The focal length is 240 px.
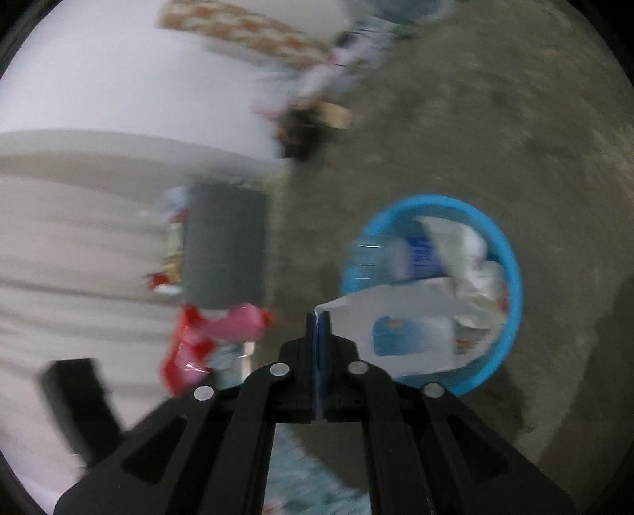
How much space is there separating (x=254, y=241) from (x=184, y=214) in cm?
35.1

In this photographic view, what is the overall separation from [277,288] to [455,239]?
829 millimetres

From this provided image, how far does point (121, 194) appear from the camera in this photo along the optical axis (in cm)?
97.1

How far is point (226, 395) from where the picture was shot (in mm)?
71

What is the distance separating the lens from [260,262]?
1.108 metres

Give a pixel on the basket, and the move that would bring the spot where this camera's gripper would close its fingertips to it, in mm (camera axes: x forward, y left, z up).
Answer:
[511, 277], offset (46, -186, 21)

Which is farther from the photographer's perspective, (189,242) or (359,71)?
(189,242)

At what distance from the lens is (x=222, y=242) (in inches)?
39.65

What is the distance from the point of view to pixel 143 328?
981 millimetres

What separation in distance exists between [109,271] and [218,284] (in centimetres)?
66.9

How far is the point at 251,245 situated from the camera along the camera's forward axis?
42.88 inches

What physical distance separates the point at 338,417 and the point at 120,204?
1430 millimetres

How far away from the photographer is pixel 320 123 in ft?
2.746

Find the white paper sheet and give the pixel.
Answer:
(408,329)

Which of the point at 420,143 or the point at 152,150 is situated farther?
the point at 152,150

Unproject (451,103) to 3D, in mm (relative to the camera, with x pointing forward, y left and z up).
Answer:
(421, -327, 374)

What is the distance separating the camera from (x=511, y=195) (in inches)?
12.92

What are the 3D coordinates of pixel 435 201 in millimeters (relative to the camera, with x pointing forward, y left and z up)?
(254, -142, 71)
